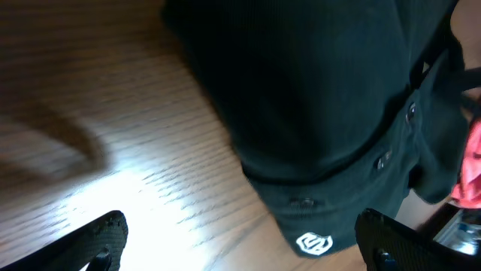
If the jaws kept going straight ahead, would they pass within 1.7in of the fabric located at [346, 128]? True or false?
False
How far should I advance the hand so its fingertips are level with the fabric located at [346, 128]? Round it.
I'd say 0.03m.
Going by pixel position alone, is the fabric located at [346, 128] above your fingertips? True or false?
True.
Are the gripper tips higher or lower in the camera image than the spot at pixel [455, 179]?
The gripper tips are lower in the camera image.
